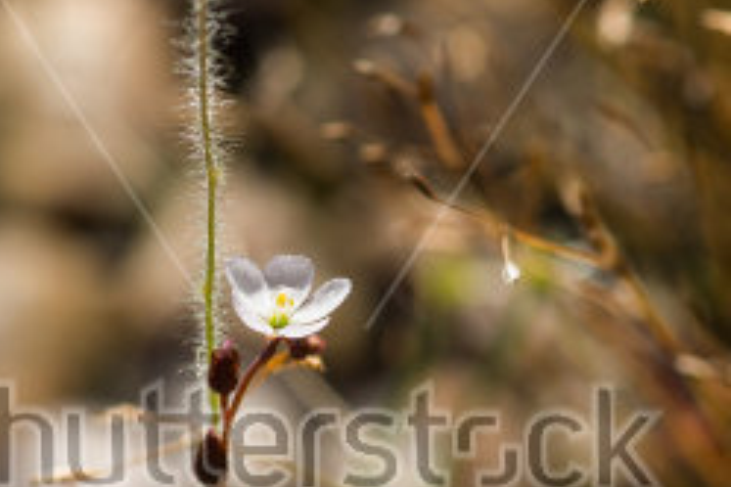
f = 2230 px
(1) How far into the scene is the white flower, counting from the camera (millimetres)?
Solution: Approximately 203 mm.
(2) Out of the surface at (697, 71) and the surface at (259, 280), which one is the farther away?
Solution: The surface at (697, 71).
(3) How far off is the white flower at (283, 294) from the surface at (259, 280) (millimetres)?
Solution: Approximately 3 mm.
